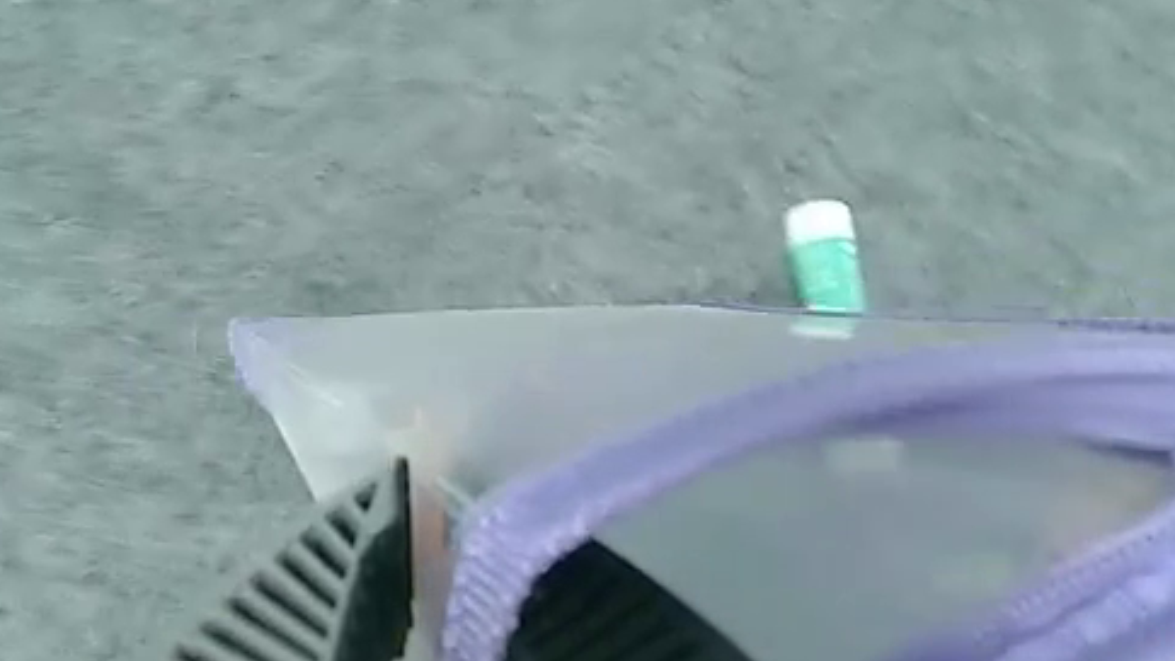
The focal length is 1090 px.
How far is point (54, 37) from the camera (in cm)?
33.2
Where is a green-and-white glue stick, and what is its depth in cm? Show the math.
Pixel: (822, 255)
Endpoints: (814, 202), (832, 312)
Size in pixels = sqrt((832 - 814)^2 + (312 - 202)^2) = 111 px
True size: about 3.6 cm
Depth = focal length * true size / size in pixels = 1090 * 3.6 / 111 = 35.4 cm
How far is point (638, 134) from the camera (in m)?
0.356
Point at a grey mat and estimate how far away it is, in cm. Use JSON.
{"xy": [98, 27], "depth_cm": 33.6}
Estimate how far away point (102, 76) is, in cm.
33.0
